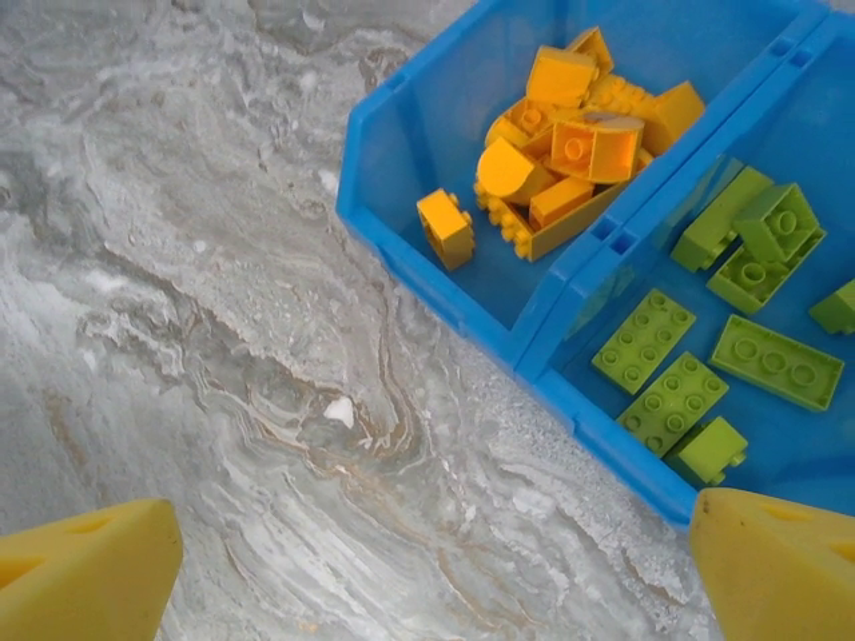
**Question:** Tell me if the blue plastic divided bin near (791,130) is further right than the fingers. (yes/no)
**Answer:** Yes.

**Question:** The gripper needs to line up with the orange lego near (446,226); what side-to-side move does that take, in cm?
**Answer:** 1.1 centimetres to the right.

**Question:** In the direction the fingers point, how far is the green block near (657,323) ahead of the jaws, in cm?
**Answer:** 21.8 centimetres.

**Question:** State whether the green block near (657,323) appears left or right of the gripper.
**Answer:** Right.

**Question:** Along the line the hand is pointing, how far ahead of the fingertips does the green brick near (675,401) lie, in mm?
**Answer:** 183 millimetres.

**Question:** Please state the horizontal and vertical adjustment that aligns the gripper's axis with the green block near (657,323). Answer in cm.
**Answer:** 14.0 centimetres to the right and 6.5 centimetres down.

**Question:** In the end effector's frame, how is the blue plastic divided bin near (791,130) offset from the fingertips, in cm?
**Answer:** 21.4 centimetres to the right, 4.4 centimetres up and 25.4 centimetres forward.

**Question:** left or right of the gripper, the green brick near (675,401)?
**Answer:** Right.

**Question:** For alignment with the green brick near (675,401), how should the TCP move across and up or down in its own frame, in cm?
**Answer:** 14.3 centimetres to the right and 9.9 centimetres down.

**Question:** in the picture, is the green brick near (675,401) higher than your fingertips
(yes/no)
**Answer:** Yes.

